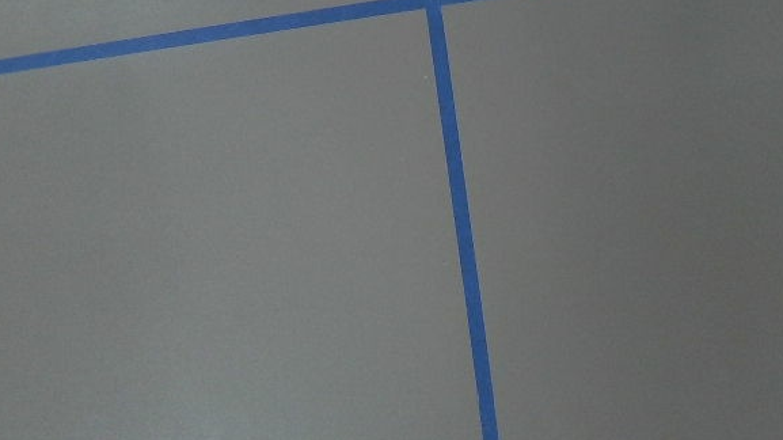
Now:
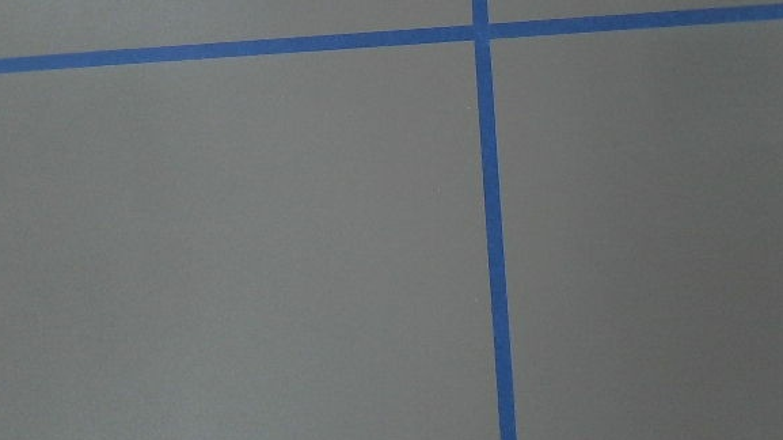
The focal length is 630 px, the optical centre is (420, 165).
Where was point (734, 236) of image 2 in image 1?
[690, 179]
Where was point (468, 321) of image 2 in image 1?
[441, 279]
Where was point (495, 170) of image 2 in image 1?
[456, 134]
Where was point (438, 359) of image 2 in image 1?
[416, 316]
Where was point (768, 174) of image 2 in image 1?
[720, 116]
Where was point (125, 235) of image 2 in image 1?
[110, 224]
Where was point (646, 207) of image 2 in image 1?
[603, 157]
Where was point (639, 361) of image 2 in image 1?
[605, 304]
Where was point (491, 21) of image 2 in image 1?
out of view
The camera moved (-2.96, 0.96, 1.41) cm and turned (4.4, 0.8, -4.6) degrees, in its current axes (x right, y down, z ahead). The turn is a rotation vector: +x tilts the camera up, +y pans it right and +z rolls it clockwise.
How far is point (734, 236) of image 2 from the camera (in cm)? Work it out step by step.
Same point in image 1: (690, 179)
Lens distortion: small
Without the rotation = (690, 179) rotated by (-4.4, -0.8, 4.6) degrees = (677, 249)
Shift in x = 677 - 734 = -57 px
Pixels from centre = 677 - 420 = 257 px
Depth = (focal length * move right - pixels from centre * move ahead) / shift = (630 * (-2.96) - 257 * 1.41) / (-57) = (-1864.8 - 362.37) / (-57) = -2227.17 / (-57) = 39.1 cm
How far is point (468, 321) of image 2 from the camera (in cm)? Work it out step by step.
Same point in image 1: (441, 279)
Lens distortion: small
Without the rotation = (441, 279) rotated by (-4.4, -0.8, 4.6) degrees = (421, 331)
Shift in x = 421 - 468 = -47 px
Pixels from centre = 421 - 420 = 1 px
Depth = (focal length * move right - pixels from centre * move ahead) / shift = (630 * (-2.96) - 1 * 1.41) / (-47) = (-1864.8 - 1.41) / (-47) = -1866.21 / (-47) = 39.7 cm
